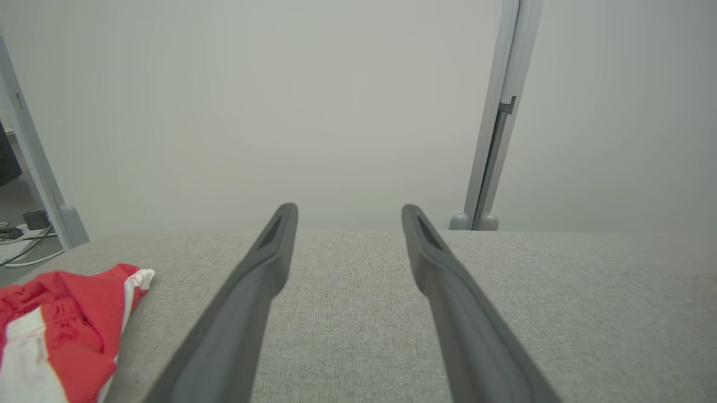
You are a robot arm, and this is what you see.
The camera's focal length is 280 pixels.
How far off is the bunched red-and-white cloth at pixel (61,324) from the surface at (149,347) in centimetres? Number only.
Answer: 5.6
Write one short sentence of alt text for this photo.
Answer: Two gripper fingers reach over a grey surface with a red and white cloth at the left.
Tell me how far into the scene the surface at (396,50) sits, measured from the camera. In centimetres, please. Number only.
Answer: 50.3
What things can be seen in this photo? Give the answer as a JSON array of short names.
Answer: ["gripper fingers", "bunched cloth", "grey surface", "pale wall panels", "metal posts", "cables"]
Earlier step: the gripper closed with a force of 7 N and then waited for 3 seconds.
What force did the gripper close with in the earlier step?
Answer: The gripper closed with a force of 7 N.
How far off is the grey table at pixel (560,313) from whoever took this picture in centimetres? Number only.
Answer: 21.4
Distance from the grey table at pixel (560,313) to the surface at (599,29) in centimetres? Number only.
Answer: 55.5
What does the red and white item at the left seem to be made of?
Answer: Soft fabric
